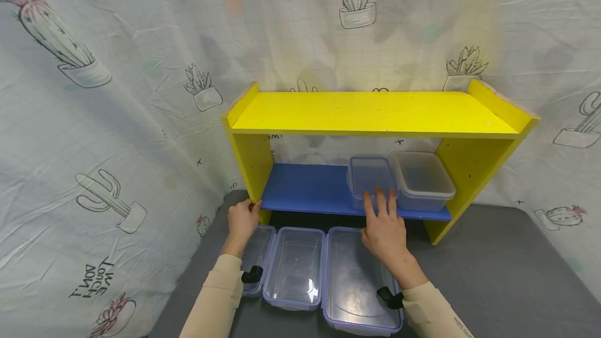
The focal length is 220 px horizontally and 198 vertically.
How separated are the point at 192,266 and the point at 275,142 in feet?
1.523

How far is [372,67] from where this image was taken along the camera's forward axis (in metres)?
0.482

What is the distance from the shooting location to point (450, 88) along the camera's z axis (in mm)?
509

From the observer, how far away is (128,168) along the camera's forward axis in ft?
1.335

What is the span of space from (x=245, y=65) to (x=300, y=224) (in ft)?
2.261

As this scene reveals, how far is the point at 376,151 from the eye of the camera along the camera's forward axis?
2.121 ft

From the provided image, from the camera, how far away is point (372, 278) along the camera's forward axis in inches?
18.86

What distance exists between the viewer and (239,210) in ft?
1.722

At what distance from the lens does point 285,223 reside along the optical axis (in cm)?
94.5

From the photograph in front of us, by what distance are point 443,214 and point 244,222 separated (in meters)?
0.479

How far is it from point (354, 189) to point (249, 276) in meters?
0.318

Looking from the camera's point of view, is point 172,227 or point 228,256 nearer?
point 228,256

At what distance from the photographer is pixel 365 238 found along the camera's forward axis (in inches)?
18.24

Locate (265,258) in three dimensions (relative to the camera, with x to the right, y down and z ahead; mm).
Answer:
(-96, 249, 548)

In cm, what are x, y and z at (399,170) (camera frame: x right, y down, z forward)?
(24.6, 0.4, 56.5)

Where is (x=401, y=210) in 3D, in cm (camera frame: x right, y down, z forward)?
(23.9, 11.3, 53.2)

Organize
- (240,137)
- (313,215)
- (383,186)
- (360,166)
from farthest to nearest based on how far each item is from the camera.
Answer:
(313,215), (360,166), (383,186), (240,137)

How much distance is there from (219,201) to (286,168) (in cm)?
28.1

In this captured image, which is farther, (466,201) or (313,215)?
(313,215)

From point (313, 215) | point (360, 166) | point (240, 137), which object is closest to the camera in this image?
point (240, 137)

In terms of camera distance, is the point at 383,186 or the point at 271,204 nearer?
the point at 383,186

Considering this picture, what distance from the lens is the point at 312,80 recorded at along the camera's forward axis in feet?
1.724

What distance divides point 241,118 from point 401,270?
43.5 centimetres
